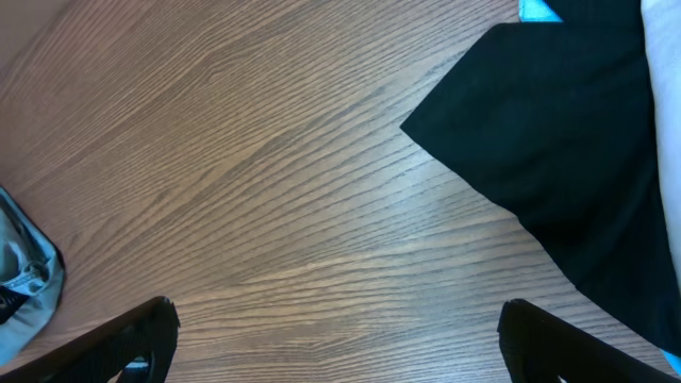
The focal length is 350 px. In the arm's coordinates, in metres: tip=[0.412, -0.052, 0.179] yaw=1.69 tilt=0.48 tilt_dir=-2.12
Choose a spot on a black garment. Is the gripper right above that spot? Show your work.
Black garment: at (533, 120)
Spot straight below the gripper: (430, 205)
Offset right in the image ≈ 0.065 m
Offset up in the image ≈ 0.063 m
Image right, in the arm's axes = (cos(yaw), sin(yaw)) = (cos(1.69), sin(1.69)) = (-0.119, 0.993)
Image up, in the arm's axes = (-sin(yaw), cos(yaw)) = (-0.993, -0.119)
Move = offset right × image right + offset up × image up = 0.065 × (-0.119, 0.993) + 0.063 × (-0.993, -0.119) = (-0.070, 0.057) m
Target = tip + move = (0.412, -0.052) + (-0.070, 0.057) = (0.342, 0.005) m
Length of the move = √((-0.070)² + 0.057²) = 0.090 m
Lined up (within 0.02 m)? 0.090 ≥ 0.02, so no
